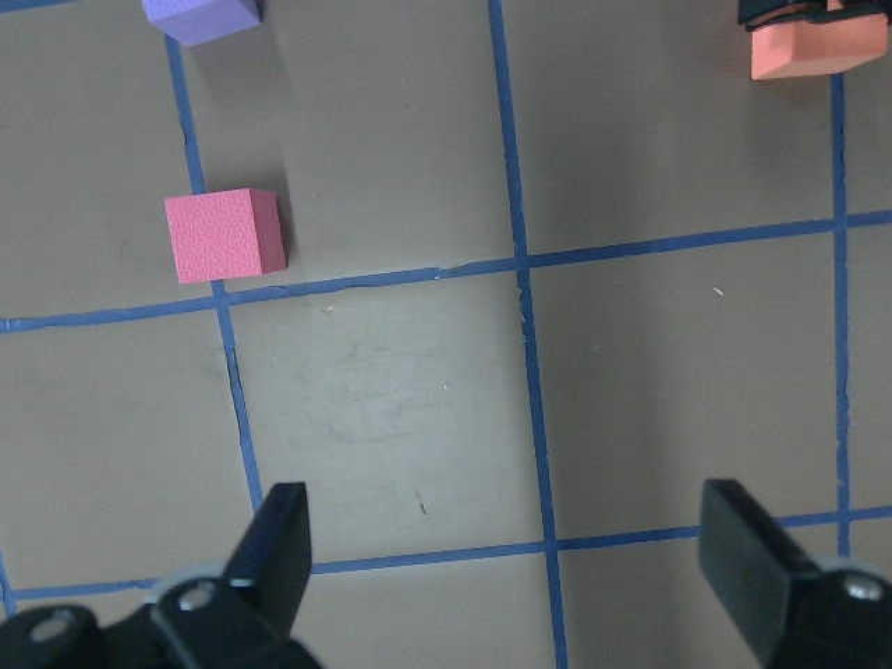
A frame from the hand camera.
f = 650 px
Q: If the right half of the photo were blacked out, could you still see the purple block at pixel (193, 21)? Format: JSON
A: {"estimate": "yes"}
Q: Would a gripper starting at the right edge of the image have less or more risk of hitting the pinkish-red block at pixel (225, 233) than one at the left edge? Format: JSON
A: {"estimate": "less"}
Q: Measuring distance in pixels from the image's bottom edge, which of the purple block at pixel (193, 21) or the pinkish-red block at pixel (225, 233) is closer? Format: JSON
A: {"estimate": "the pinkish-red block"}
